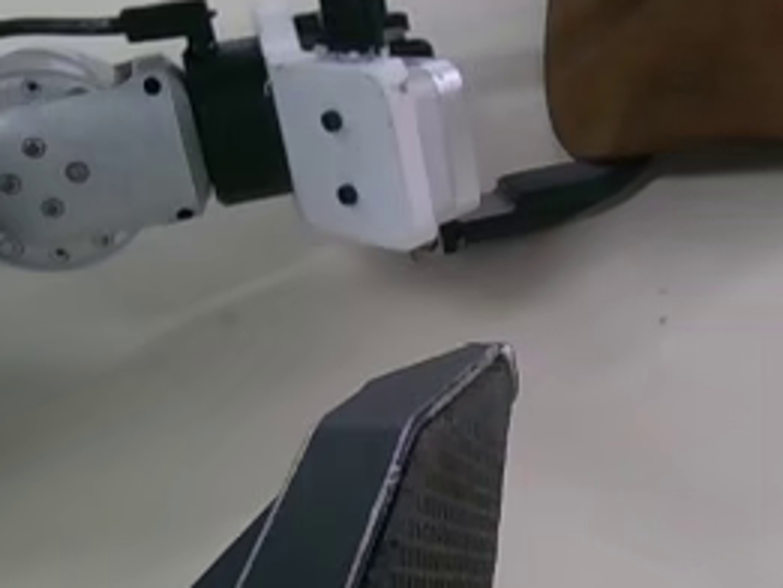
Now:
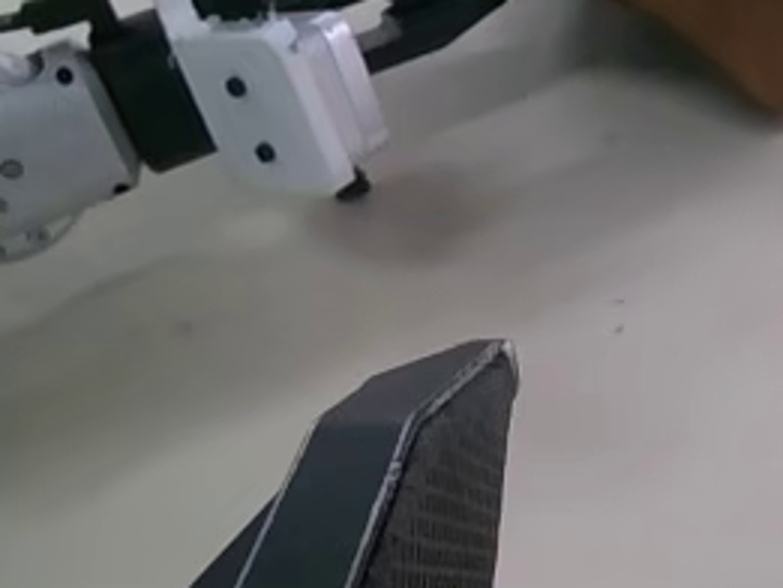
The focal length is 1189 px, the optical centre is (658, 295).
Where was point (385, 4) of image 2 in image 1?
moved
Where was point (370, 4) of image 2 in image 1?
moved
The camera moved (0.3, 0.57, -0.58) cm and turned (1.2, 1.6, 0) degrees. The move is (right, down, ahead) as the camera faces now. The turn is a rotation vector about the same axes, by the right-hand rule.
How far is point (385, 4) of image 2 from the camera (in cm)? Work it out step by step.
In image 1: it moved, so can't triangulate
Estimated depth ≈ 38.7 cm
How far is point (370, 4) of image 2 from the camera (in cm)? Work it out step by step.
In image 1: it moved, so can't triangulate
Estimated depth ≈ 38.4 cm
